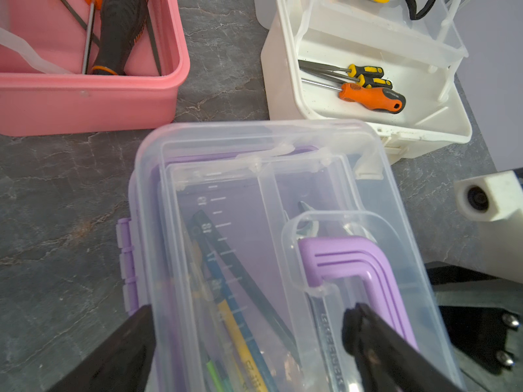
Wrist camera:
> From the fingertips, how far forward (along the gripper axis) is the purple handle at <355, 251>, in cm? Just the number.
3.0
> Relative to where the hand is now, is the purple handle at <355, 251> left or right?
right
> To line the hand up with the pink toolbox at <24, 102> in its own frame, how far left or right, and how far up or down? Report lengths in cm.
left by 14.5, then up by 7.3
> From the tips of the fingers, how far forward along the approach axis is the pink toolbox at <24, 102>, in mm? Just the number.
89
